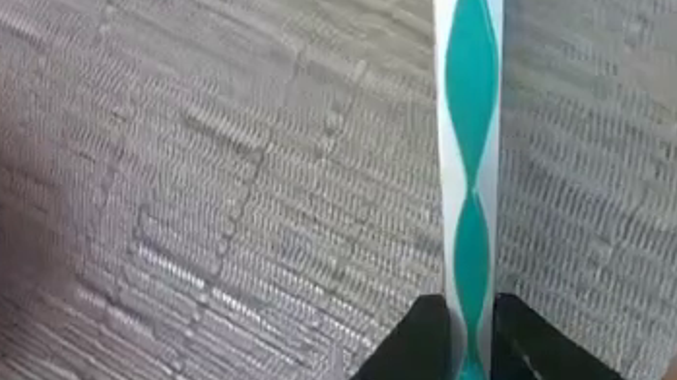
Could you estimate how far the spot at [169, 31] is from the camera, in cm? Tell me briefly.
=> The spot at [169, 31] lies at roughly 12.9 centimetres from the camera.
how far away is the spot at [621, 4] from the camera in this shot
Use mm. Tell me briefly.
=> Looking through the camera, the spot at [621, 4] is about 99 millimetres away.
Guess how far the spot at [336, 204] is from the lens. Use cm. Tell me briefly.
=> Relative to the camera, the spot at [336, 204] sits at a depth of 11.8 centimetres.
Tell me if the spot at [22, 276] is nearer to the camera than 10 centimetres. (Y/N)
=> N
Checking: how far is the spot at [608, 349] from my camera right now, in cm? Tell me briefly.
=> The z-distance from the camera to the spot at [608, 349] is 10.2 centimetres.
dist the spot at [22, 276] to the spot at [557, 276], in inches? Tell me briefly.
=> The distance separating the spot at [22, 276] and the spot at [557, 276] is roughly 4.5 inches.
